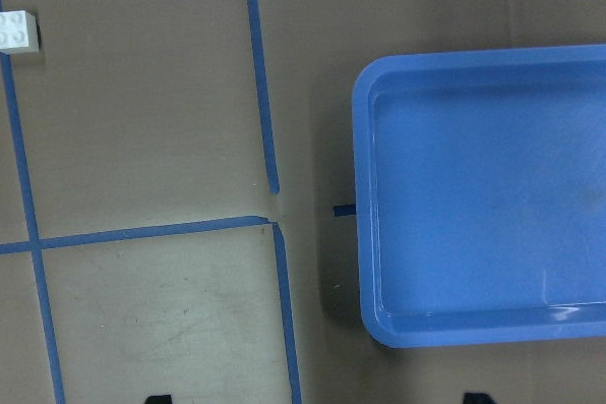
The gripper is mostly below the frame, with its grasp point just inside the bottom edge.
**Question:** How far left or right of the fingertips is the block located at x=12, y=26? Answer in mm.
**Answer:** Left 260 mm.

